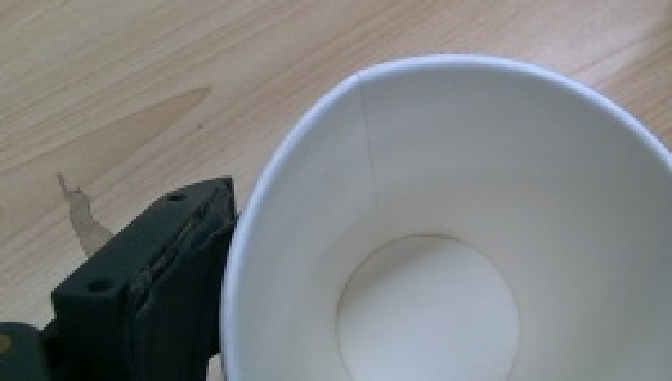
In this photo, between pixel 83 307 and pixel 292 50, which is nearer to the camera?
pixel 83 307

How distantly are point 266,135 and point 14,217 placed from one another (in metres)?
0.078

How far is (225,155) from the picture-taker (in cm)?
18.2

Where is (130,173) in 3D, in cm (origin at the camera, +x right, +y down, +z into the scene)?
(-6.3, -0.5, 18.2)

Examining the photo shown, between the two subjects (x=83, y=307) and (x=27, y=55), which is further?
(x=27, y=55)

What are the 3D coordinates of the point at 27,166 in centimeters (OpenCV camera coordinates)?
(-9.4, -0.7, 18.3)

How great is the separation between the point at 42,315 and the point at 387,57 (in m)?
0.131

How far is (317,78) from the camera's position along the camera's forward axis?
0.189 meters

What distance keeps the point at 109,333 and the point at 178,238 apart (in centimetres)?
1.7

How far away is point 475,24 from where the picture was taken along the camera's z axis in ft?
0.636

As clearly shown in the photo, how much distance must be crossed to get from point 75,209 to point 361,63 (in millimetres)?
100

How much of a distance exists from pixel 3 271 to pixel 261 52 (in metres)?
0.101

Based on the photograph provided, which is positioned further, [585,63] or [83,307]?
[585,63]

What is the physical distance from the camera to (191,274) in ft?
0.261

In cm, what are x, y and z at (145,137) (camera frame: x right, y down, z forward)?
(-5.9, -1.7, 18.5)

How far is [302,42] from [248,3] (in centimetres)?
2.4

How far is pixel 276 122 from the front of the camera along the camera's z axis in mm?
185

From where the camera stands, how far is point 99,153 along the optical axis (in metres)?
0.184

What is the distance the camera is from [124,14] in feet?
0.652

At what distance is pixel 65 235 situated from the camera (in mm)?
177

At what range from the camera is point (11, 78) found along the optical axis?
19.3 centimetres
